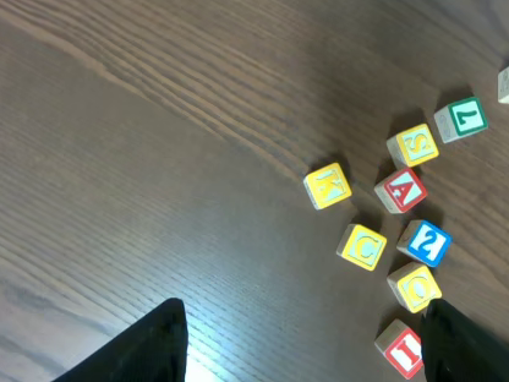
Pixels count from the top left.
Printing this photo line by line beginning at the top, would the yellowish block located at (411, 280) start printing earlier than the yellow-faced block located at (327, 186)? no
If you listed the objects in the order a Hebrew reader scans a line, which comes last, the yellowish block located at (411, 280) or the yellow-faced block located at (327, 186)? the yellow-faced block
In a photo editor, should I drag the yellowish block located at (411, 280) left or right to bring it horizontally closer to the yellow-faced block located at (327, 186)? left
